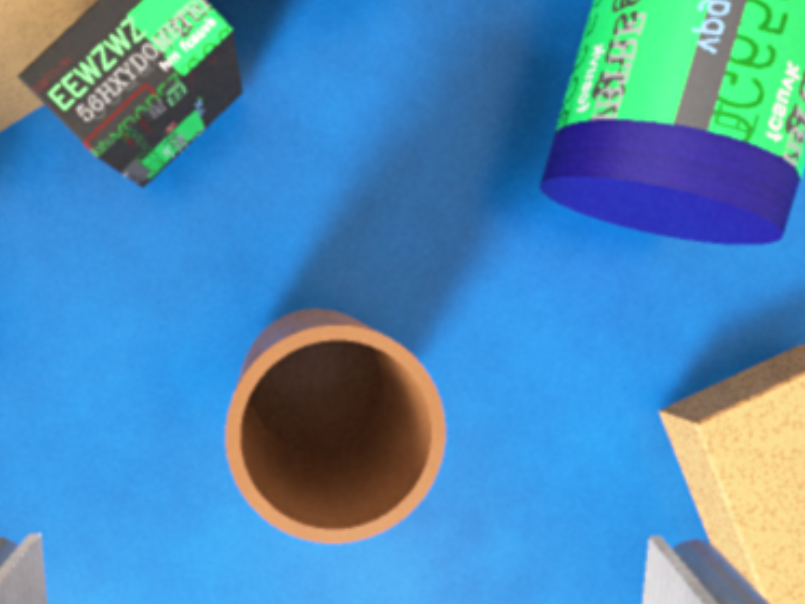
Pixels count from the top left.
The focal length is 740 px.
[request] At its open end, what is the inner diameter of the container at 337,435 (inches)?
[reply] 1.6
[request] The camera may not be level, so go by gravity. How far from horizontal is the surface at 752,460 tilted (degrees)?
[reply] 0
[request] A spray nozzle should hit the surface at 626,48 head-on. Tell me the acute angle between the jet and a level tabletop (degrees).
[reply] 31
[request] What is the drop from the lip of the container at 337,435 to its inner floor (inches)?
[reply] 2.8
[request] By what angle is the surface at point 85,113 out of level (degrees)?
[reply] 0
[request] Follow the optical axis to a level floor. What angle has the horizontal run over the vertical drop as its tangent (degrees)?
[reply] 10
